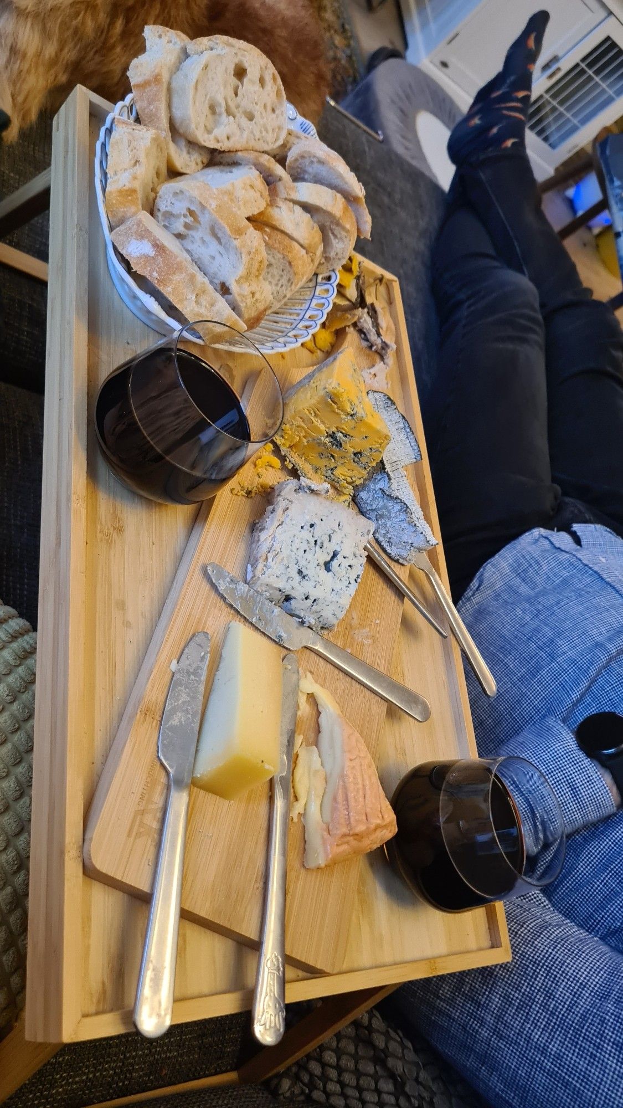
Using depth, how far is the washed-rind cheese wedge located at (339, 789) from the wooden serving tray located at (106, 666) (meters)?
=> About 0.148 metres, straight-line.
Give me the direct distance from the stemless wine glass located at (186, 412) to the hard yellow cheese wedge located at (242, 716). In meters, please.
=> approx 0.157 metres
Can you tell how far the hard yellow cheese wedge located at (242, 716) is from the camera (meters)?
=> 0.415 metres, roughly.
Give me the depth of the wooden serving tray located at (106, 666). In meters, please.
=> I'd estimate 0.429 metres.
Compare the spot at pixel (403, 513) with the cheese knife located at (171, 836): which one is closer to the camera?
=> The cheese knife located at (171, 836) is the nearer one.
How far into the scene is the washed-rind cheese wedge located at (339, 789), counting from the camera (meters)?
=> Roughly 0.461 metres from the viewpoint.
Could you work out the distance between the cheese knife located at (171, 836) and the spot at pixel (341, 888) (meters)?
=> Around 0.119 metres, point to point.
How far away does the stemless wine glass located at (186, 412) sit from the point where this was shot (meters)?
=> Around 0.417 metres.
